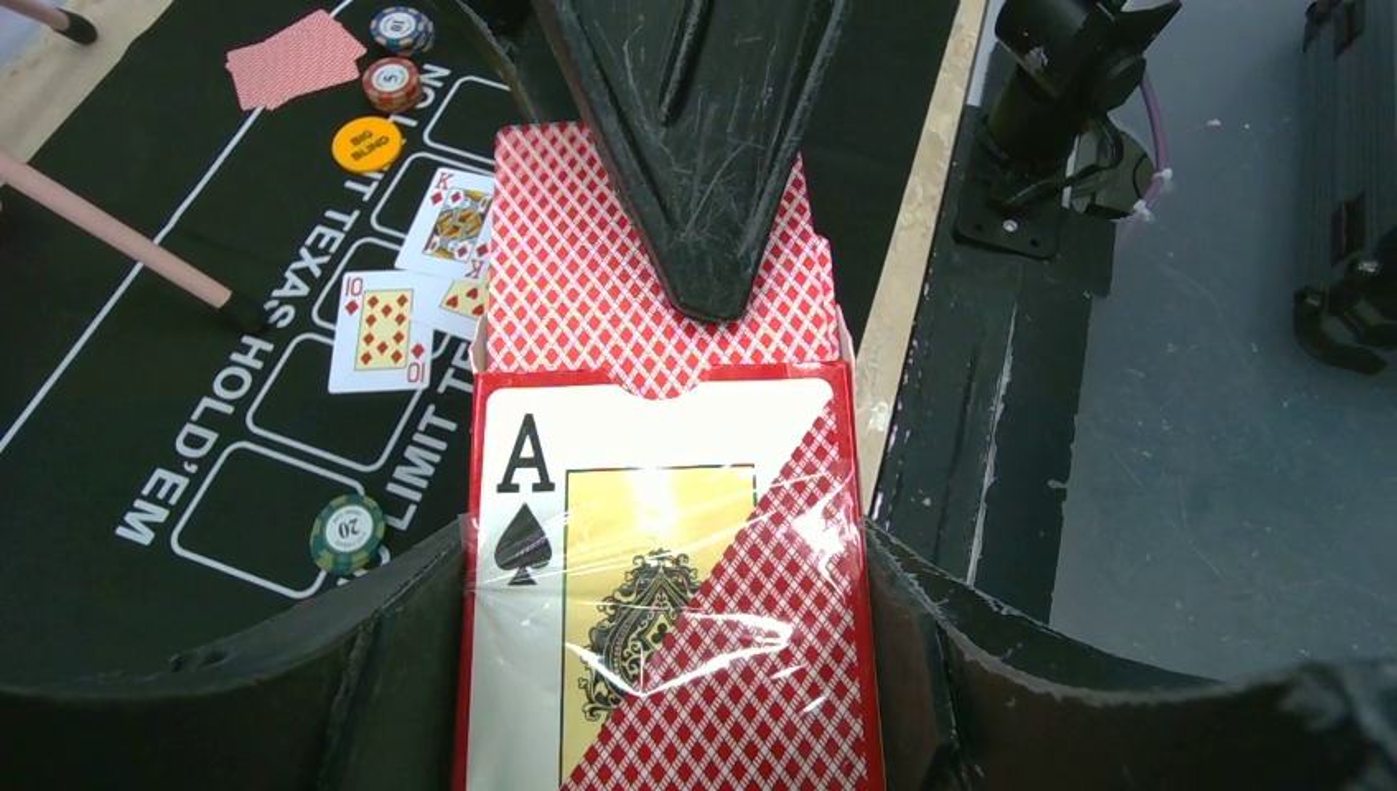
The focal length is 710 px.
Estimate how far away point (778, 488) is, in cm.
11.2
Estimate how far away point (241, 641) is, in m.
0.078
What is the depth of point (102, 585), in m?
0.393
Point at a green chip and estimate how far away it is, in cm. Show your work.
Location: (346, 534)
Edge pixels: (327, 572), (365, 497)
Size in pixels = √((365 - 327)² + (572 - 497)²) = 84 px
Physical size ≈ 4.5 cm
Distance = focal length × physical size / size in pixels = 710 × 4.5 / 84 = 38.0 cm
